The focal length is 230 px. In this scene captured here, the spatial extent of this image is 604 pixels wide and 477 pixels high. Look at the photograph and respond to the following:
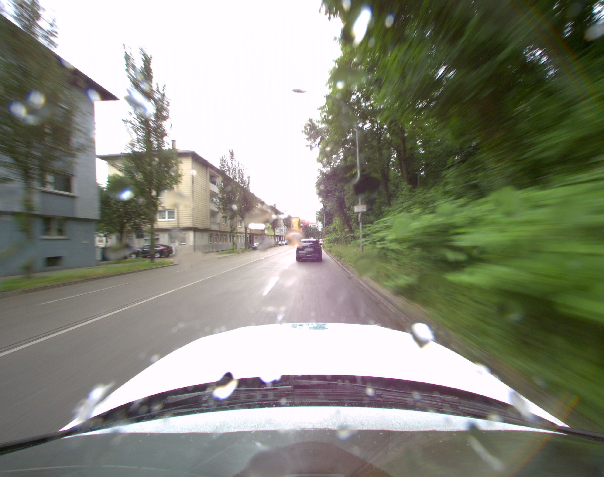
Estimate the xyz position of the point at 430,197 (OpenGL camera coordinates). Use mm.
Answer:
(7068, 2247, -12881)

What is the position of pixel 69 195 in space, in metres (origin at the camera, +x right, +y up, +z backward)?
(-15.07, 2.62, -14.40)

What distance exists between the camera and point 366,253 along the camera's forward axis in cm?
1007

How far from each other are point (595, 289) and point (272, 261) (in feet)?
52.0

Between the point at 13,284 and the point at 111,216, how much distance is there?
1013 centimetres

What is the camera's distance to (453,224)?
378 cm

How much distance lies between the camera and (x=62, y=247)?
13947 mm

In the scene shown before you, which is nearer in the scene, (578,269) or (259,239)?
(578,269)

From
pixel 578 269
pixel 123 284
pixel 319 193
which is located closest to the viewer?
pixel 578 269

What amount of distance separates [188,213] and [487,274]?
31.9 metres

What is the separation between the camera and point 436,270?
14.3 feet

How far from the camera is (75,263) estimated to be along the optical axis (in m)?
14.6

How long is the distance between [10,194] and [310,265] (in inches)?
624

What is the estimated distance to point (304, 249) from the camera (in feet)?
49.3

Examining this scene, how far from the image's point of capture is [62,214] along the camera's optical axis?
13.8 m

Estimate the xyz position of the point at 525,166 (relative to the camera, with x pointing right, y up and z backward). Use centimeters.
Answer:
(574, 183, -592)

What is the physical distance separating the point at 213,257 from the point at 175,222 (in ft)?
26.1

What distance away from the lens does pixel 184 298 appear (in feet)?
20.3

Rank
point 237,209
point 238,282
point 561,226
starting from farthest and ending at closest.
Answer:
point 237,209, point 238,282, point 561,226

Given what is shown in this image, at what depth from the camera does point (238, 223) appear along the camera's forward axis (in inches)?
1786

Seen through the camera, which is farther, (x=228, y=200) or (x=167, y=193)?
(x=228, y=200)

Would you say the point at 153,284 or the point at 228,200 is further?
the point at 228,200

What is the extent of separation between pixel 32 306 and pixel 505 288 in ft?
33.3
